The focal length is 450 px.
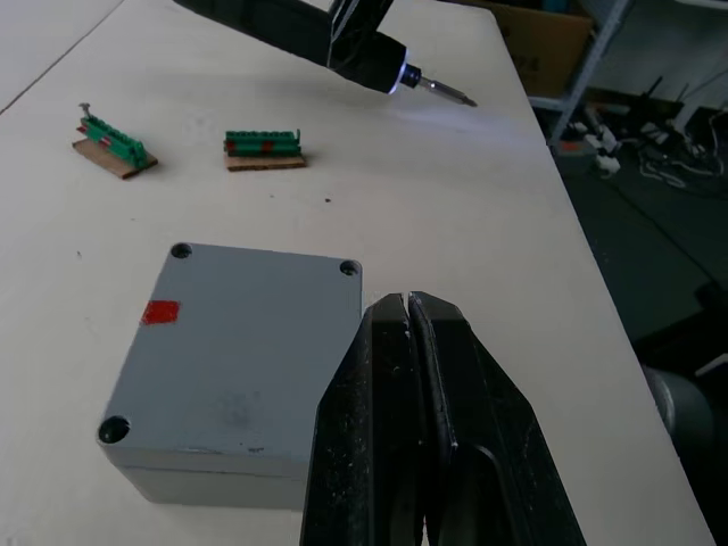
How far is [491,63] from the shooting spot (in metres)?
0.447

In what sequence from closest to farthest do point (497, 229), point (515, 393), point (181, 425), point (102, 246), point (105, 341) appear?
point (515, 393) < point (181, 425) < point (105, 341) < point (102, 246) < point (497, 229)

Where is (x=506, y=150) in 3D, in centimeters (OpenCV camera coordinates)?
(10.9, -9.3, 34.3)

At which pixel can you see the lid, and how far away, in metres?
(239, 341), 0.143 metres

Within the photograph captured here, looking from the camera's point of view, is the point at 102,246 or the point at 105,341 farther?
the point at 102,246

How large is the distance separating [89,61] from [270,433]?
0.352m

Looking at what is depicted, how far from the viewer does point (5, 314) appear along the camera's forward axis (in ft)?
0.643

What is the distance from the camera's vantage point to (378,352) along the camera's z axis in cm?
7.1

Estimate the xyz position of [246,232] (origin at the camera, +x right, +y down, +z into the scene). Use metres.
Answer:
(-0.066, -0.022, 0.249)

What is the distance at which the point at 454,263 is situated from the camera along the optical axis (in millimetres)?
255

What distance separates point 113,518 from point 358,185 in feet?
0.697

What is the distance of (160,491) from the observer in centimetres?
14.6

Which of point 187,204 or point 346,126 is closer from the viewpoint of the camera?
point 187,204

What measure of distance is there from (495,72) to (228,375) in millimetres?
410

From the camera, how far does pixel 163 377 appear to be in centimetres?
13.2

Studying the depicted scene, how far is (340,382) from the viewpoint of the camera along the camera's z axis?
7.1 centimetres

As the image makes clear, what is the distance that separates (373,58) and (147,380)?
26.0 cm

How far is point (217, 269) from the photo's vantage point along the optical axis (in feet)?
0.527
